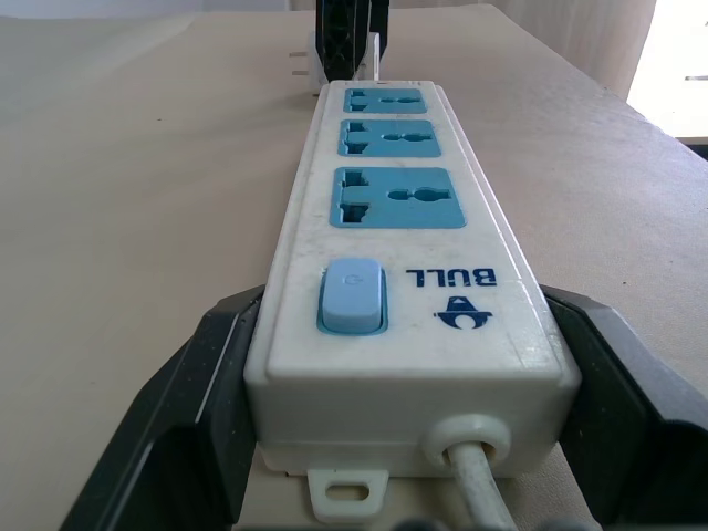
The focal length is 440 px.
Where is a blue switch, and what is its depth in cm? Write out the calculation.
Pixel: (351, 294)
Endpoints: (319, 296), (385, 296)
Size in the image = 385 - 319 = 66 px
True size ≈ 1.3 cm
Distance from the camera = focal length * true size / size in the image = 440 * 1.3 / 66 = 8.7 cm
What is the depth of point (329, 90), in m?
0.206
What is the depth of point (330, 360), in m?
0.074
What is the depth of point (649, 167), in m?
0.207
